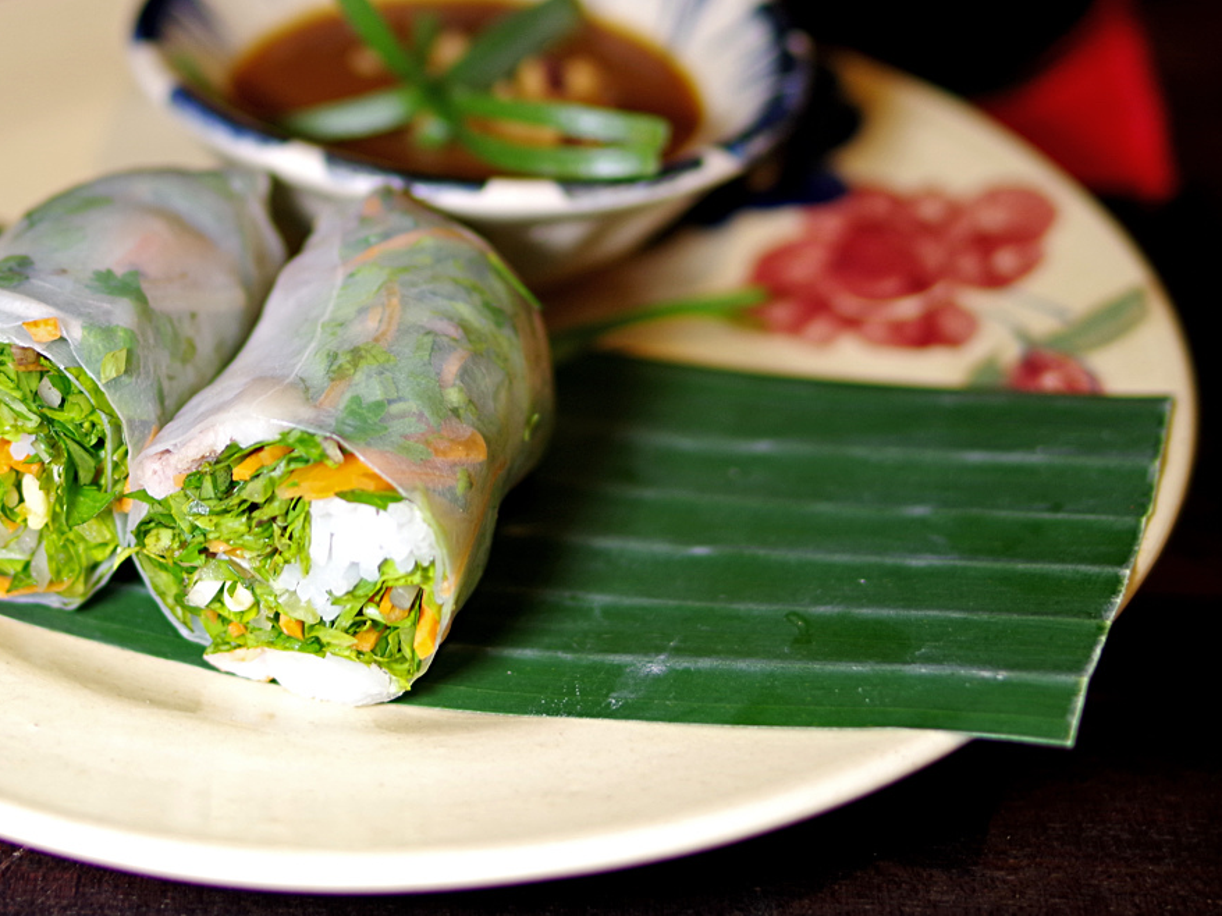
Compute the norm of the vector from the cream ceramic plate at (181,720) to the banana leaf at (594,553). 2.7 in
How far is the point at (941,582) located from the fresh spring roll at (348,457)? 3.6 in
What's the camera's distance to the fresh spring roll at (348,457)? 14.6 in
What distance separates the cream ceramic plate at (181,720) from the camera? 14.7 in
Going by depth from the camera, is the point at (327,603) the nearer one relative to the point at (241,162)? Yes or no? yes
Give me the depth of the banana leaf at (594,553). 15.9 in
